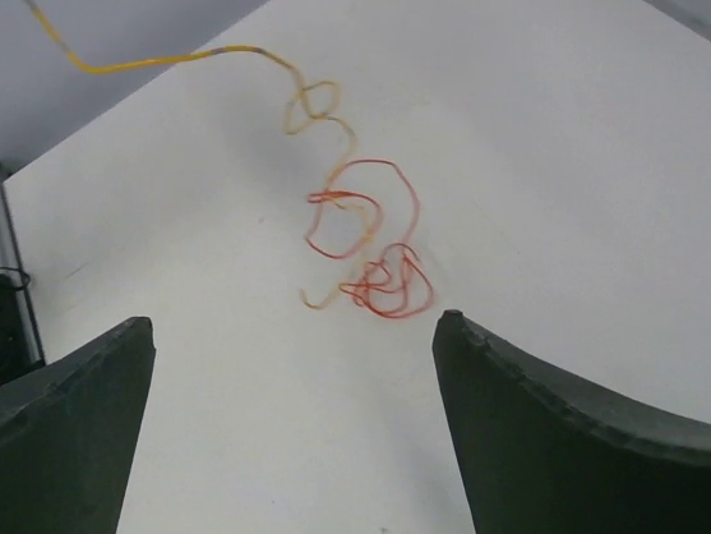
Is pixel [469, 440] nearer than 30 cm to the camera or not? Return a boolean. True
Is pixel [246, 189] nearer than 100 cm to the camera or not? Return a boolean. True
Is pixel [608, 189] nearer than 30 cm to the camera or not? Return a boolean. False
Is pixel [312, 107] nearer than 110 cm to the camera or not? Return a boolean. True
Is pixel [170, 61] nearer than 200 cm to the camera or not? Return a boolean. True
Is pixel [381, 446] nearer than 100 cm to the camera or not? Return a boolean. True
